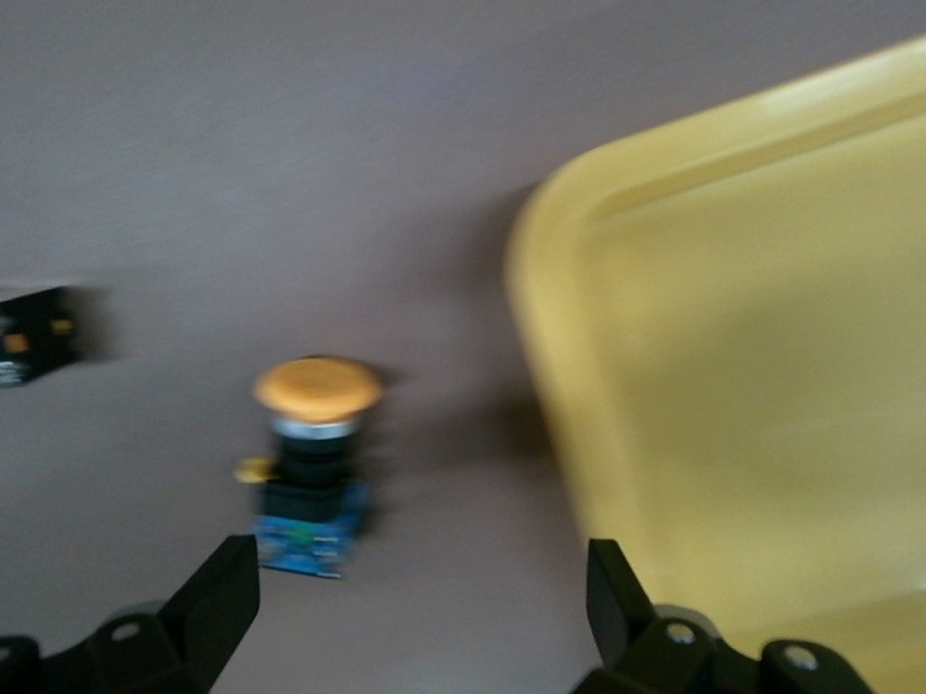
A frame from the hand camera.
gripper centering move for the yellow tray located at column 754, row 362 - right 0.121 m, up 0.049 m
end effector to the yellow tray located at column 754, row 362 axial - 0.053 m
